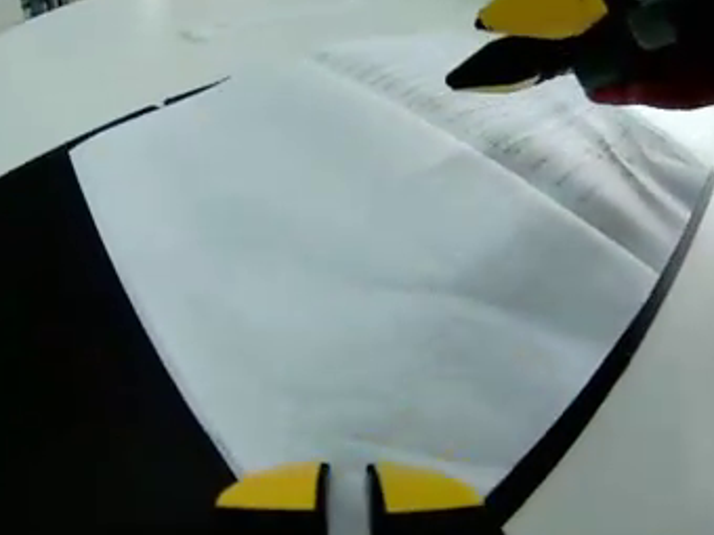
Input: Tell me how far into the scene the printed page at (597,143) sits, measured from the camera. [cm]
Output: 25.3 cm
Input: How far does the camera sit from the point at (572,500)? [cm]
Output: 11.7 cm
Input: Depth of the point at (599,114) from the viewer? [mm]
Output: 287 mm
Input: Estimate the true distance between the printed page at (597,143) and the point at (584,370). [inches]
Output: 7.0 in
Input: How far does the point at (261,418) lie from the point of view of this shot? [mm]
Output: 132 mm
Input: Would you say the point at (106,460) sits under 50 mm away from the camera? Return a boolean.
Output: false
